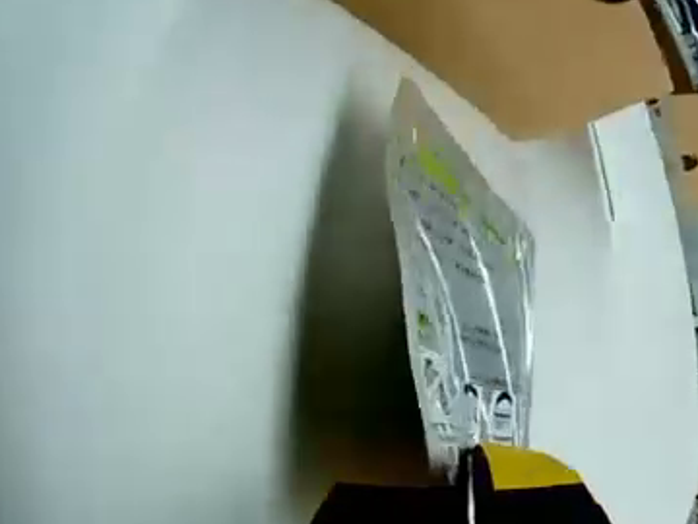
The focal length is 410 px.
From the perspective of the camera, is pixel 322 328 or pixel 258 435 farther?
pixel 322 328

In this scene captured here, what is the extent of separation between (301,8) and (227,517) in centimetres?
15.1

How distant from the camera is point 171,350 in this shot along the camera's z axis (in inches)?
3.19

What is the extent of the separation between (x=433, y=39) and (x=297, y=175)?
8.5 cm

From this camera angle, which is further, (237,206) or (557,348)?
(557,348)

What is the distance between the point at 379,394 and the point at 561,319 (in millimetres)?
137

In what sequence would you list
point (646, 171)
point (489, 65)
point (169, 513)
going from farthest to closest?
point (646, 171) → point (489, 65) → point (169, 513)

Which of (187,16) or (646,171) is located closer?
(187,16)

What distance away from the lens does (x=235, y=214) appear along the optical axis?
9.8cm

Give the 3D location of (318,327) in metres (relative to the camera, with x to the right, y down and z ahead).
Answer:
(-0.008, 0.017, 0.109)

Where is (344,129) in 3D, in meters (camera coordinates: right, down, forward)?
(-0.003, -0.042, 0.128)

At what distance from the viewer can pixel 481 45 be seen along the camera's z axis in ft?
0.465

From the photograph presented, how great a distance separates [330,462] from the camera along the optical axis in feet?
0.331

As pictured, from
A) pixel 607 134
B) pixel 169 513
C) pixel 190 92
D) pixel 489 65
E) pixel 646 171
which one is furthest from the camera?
pixel 646 171

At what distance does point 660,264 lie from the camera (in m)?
0.415

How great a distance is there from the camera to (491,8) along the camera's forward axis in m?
0.123

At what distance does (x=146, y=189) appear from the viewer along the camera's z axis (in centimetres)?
8.4

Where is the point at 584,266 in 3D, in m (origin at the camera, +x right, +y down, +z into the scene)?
(0.154, 0.003, 0.239)

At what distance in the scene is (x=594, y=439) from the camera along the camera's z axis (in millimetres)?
206

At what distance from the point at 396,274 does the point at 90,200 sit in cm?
9.2

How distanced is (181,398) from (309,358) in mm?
37

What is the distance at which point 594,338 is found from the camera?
9.02 inches

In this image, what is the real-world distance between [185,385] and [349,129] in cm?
9.1
